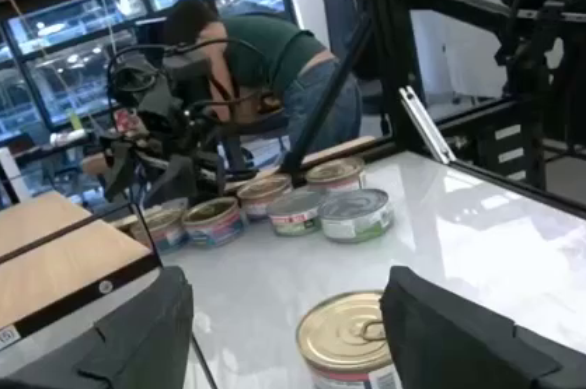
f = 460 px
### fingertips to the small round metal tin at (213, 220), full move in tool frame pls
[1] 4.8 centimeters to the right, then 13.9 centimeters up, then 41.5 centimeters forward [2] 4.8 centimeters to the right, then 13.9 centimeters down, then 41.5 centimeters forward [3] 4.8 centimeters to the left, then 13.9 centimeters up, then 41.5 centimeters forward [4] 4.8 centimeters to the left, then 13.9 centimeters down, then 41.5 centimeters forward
4

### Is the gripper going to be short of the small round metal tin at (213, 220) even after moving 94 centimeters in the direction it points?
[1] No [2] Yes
1

